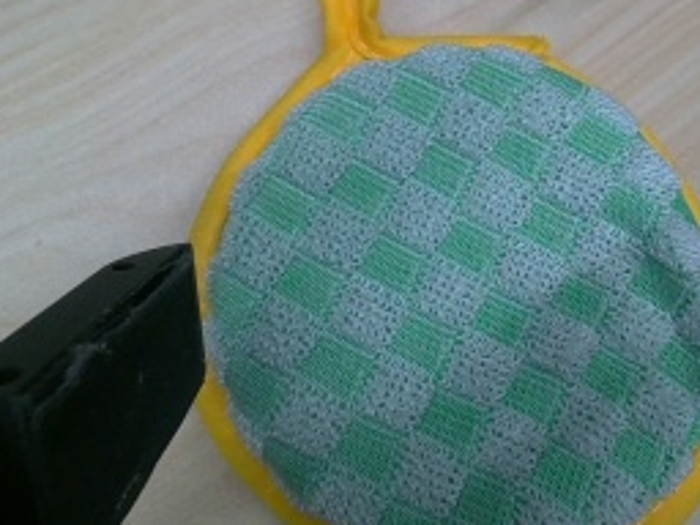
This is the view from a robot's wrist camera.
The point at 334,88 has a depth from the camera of 12.4 centimeters.
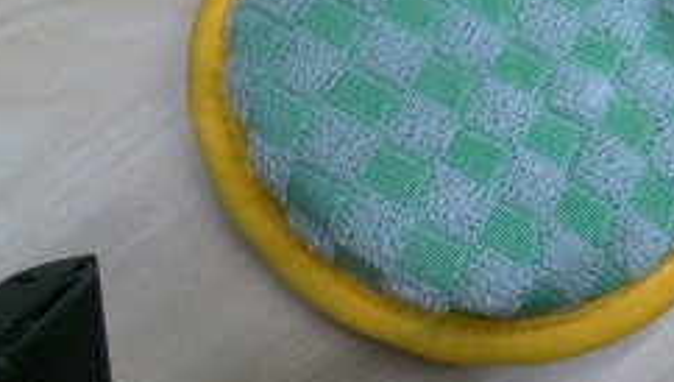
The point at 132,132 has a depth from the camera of 14.0 centimeters.
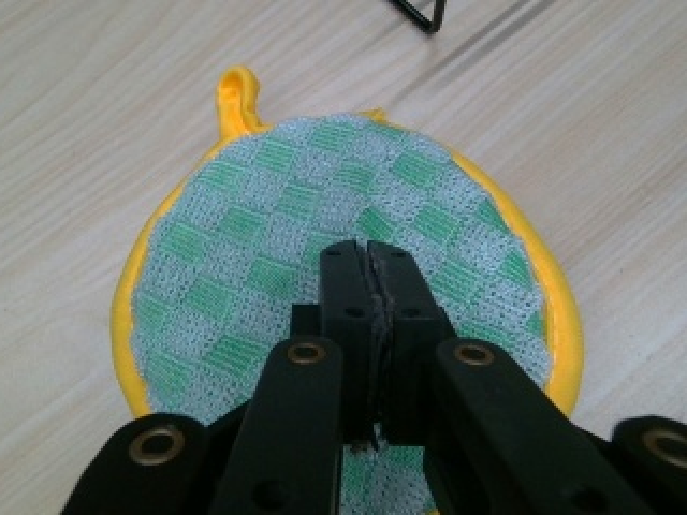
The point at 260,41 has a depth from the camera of 21.1 centimeters.
